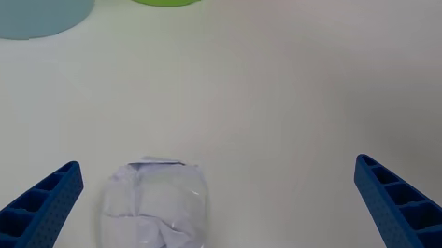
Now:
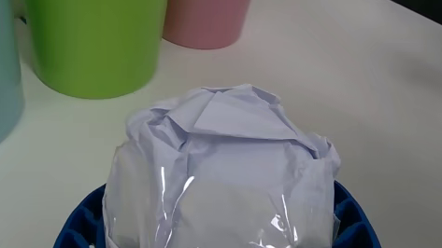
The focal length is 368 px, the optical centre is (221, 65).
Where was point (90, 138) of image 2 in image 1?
[145, 35]
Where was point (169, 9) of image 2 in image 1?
out of view
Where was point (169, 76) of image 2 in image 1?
out of view
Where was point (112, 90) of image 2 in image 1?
[169, 0]
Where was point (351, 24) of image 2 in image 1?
out of view
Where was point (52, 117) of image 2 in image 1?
[116, 14]
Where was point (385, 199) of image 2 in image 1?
[414, 126]
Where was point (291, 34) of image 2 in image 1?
out of view
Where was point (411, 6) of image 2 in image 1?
out of view
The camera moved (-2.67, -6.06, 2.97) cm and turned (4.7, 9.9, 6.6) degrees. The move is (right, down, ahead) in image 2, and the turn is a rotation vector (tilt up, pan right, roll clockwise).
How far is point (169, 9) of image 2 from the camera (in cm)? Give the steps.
Same point in image 1: out of view, so can't triangulate
Depth by eye ≈ 50.4 cm
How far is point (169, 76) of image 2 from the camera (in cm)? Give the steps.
Same point in image 1: out of view, so can't triangulate
Depth by eye ≈ 46.9 cm
